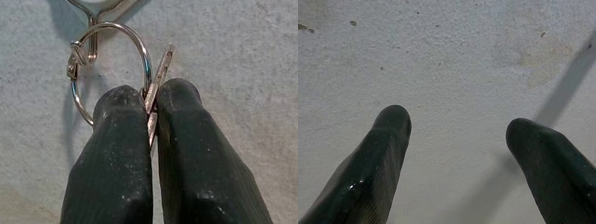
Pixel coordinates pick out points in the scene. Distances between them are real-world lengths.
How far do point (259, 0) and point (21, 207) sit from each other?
185mm

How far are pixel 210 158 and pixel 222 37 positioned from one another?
2.73 inches

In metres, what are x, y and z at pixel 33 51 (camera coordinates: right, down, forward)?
(-0.055, -0.029, 0.148)

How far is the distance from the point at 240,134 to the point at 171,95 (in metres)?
0.058

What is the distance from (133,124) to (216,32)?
66 mm

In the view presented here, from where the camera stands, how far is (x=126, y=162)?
64mm

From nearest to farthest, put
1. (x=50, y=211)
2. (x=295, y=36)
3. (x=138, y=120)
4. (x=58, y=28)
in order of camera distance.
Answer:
(x=138, y=120)
(x=295, y=36)
(x=58, y=28)
(x=50, y=211)

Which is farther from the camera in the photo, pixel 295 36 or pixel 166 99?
pixel 295 36

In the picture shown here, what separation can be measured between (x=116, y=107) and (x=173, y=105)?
1.6cm

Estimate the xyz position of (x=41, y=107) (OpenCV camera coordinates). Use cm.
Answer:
(-5.6, -0.2, 16.3)

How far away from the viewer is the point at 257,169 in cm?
14.9

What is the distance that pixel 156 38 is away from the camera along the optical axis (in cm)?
13.0

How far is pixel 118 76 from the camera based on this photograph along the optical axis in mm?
143

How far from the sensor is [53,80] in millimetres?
153

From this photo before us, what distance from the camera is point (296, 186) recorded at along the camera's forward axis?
148 mm

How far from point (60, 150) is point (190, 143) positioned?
0.120 metres

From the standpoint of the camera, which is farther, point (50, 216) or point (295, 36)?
point (50, 216)

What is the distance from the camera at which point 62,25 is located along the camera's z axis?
0.137 meters

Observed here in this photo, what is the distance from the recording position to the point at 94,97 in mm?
152

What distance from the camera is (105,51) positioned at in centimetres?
13.9

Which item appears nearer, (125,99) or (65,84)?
(125,99)

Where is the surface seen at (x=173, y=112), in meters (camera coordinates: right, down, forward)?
(0.006, 0.000, 0.082)

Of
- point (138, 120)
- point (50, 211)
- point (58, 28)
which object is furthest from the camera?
point (50, 211)
